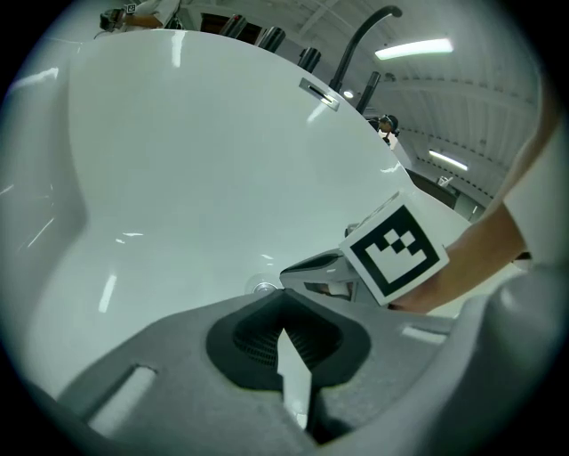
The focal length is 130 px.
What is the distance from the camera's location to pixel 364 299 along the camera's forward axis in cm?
11.8

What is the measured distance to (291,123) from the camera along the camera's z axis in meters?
0.26

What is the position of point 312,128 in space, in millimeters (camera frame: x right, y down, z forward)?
(64, -228, 268)

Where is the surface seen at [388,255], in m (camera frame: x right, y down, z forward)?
(0.080, 0.022, 0.088)

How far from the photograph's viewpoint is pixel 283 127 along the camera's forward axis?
25.8 cm

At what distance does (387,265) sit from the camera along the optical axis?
8.8 centimetres

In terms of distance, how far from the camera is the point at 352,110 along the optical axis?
271mm

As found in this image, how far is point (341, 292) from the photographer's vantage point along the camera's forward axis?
0.13 m

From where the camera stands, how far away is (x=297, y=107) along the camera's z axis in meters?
0.24

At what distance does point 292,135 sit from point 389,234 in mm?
284

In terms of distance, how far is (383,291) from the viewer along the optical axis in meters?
0.09

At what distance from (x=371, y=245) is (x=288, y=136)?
0.28 meters

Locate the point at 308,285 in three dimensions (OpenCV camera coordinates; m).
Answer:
(0.030, 0.073, 0.159)

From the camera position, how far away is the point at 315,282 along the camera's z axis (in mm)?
151
